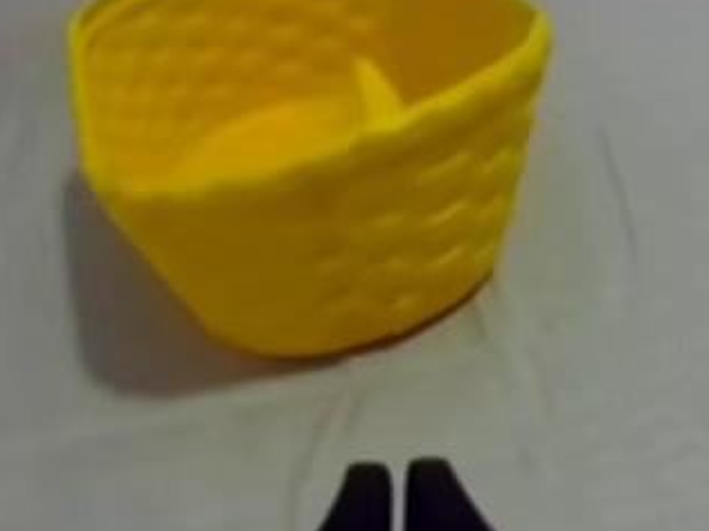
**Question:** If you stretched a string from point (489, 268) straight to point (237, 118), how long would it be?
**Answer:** Around 19.6 centimetres, point to point.

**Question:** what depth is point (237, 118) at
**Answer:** 50.2 centimetres.

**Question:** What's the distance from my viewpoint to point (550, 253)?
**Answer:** 40.3 centimetres from the camera.

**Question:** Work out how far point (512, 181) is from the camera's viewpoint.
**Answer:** Roughly 35.6 centimetres.

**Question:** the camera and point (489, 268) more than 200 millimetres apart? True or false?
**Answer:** True.

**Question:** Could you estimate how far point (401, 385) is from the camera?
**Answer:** Estimated at 35.7 centimetres.

